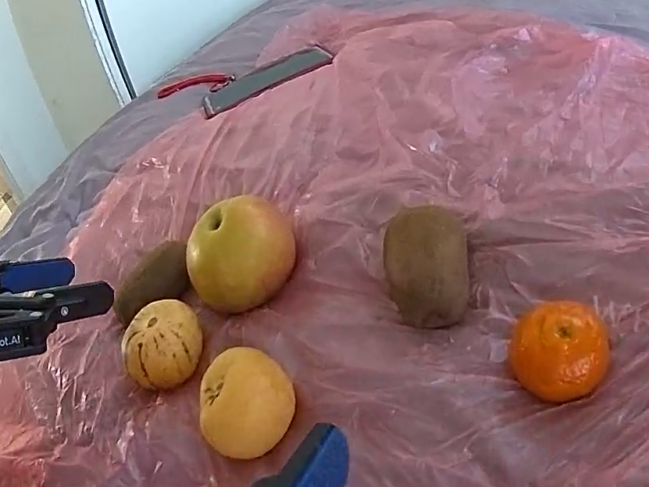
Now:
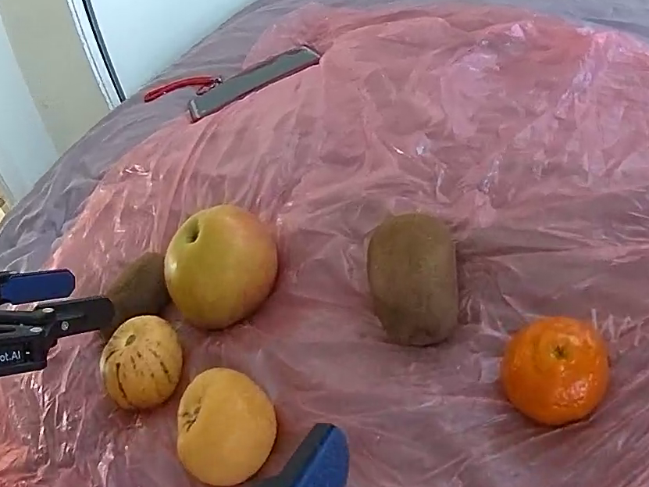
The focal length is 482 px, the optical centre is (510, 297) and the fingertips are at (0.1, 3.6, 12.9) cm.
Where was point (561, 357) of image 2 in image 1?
[565, 336]
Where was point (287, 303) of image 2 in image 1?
[305, 289]
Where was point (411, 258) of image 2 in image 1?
[426, 247]
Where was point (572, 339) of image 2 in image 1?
[575, 320]
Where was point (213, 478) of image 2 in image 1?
[234, 452]
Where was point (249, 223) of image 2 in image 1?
[270, 213]
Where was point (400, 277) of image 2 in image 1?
[414, 264]
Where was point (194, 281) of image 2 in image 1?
[215, 268]
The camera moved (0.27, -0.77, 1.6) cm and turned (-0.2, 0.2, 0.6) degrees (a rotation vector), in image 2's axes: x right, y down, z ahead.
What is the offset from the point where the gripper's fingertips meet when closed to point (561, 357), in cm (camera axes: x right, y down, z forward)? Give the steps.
Match in image 1: (565, 336)
Lens distortion: small
With the camera's turn undone = (565, 336) rotated by (0.2, -0.2, -0.6) degrees = (564, 334)
Parallax in y = 334 - 357 = -23 px
Pixels from centre = 334 - 297 = 37 px
Depth = (focal length × move down - pixels from centre × move ahead) / parallax = (482 × (-0.77) - 37 × 1.6) / (-23) = (-371.14 - 59.2) / (-23) = -430.34 / (-23) = 18.7 cm
Right of the camera = (x - centre x) × depth / focal length = (561 - 510) × 18.7 / 482 = 2.0 cm
Down from the camera = (y - centre y) × depth / focal length = (357 - 297) × 18.7 / 482 = 2.3 cm
From the fingertips = (right, down, depth) - fingertips = (2.0, 2.3, 18.7) - (0.1, 3.6, 12.9) = (1.9, -1.3, 5.8) cm
Between the fingers? no
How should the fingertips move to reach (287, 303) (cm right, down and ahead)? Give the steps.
Match in image 1: (305, 289)
Lens distortion: too large to triangulate
Depth by eye ≈ 23.8 cm
Right of the camera ≈ -11.9 cm
Down from the camera ≈ 0.3 cm
From the fingertips = (right, down, depth) - fingertips = (-11.9, 0.3, 23.8) - (0.1, 3.6, 12.9) = (-12.0, -3.3, 10.9) cm
Between the fingers? no
